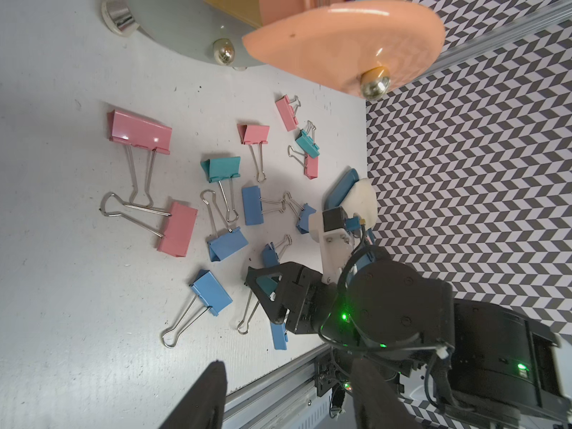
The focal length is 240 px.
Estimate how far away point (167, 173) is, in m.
0.263
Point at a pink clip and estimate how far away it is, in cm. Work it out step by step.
Pixel: (137, 131)
Opposite edges: (137, 146), (144, 119)
Size in the image = sqrt((144 - 137)^2 + (146 - 119)^2) = 28 px
Real size: about 2.6 cm
Distance = focal length * real size / size in the image = 240 * 2.6 / 28 = 22.3 cm
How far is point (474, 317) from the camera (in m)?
0.190
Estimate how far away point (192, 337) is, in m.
0.277
